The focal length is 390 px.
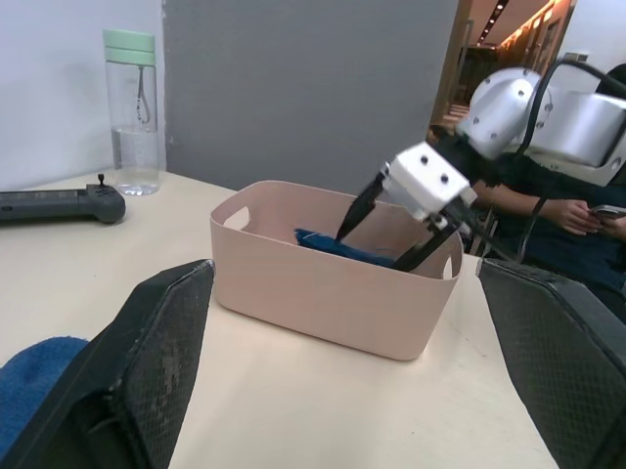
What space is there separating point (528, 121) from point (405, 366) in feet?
0.748

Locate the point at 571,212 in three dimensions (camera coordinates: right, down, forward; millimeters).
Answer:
(745, -57, 1089)

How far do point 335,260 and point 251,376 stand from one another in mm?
117

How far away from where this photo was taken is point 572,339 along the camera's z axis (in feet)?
0.215

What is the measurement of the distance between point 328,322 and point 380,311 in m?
0.051

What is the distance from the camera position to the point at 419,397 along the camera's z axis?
1.026 feet

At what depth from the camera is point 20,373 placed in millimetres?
263

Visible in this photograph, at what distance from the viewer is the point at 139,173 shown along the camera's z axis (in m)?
0.635

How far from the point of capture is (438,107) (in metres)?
0.654

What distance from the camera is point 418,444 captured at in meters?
0.273

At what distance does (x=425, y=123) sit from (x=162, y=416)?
0.670m

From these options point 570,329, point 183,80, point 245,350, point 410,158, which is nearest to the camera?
point 570,329

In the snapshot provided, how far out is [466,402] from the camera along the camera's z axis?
31.3cm

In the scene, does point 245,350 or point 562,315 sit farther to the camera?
point 245,350

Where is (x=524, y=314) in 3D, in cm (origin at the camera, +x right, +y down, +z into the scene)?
(4.5, 1.7, 8.0)

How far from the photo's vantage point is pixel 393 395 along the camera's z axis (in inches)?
12.28

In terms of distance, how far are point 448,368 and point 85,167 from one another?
0.683 meters

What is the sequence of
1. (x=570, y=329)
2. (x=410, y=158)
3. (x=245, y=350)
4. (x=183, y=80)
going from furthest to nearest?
1. (x=183, y=80)
2. (x=245, y=350)
3. (x=410, y=158)
4. (x=570, y=329)

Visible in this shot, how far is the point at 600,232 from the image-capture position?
42.37 inches

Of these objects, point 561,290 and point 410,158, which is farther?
point 410,158

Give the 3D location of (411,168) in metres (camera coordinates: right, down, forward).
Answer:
(0.068, -0.044, 0.263)

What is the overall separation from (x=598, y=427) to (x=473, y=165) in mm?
280
